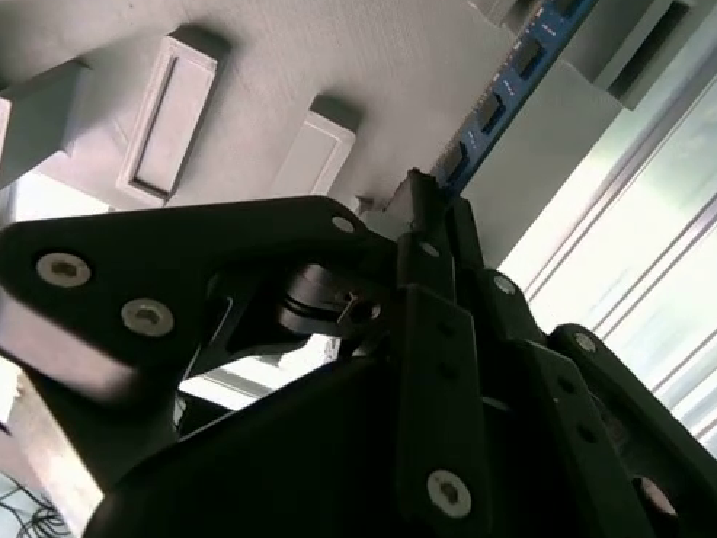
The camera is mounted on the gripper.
the point at (3, 29) camera distance - 18.6 centimetres
the point at (121, 61) camera distance - 18.7 centimetres
the point at (26, 138) camera distance - 17.6 centimetres
the point at (611, 42) camera distance - 15.8 centimetres
the point at (400, 147) camera distance - 19.6 centimetres
the point at (588, 439) camera distance - 8.6 centimetres
the point at (277, 194) camera distance - 20.1 centimetres
Euclidean the point at (121, 61)–the point at (400, 147) - 9.5 centimetres
